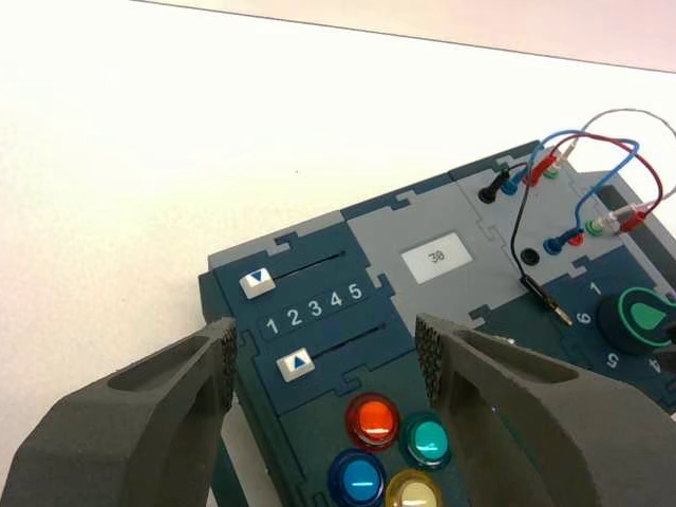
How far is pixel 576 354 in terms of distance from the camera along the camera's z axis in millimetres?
316

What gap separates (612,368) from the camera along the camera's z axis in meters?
0.318

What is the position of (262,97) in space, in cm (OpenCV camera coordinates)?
(-7.9, -16.2, 47.1)

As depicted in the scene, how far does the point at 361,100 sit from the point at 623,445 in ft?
1.535

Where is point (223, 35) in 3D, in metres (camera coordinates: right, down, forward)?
(-0.128, -0.243, 0.499)

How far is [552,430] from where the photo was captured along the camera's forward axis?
0.078 meters

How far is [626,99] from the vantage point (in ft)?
1.948

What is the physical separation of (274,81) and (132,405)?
18.06 inches

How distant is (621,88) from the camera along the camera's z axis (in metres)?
0.602

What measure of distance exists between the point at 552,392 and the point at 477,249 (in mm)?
261

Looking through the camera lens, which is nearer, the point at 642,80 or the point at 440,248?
the point at 440,248

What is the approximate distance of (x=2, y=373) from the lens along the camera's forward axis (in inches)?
12.04

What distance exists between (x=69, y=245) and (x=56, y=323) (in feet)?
0.220

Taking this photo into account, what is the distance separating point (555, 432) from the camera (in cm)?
7.7

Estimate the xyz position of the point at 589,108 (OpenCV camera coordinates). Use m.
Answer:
(0.299, -0.174, 0.573)

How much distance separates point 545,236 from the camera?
0.356 m

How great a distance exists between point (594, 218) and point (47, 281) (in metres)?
0.433

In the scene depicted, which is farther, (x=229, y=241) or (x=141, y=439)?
(x=229, y=241)

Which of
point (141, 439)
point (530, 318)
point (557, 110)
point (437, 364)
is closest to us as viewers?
point (141, 439)

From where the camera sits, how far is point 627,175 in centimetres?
53.1

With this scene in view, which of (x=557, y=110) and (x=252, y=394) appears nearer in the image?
(x=252, y=394)

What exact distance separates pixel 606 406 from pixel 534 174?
1.047ft

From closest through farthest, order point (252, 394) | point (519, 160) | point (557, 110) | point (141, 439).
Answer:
1. point (141, 439)
2. point (252, 394)
3. point (519, 160)
4. point (557, 110)
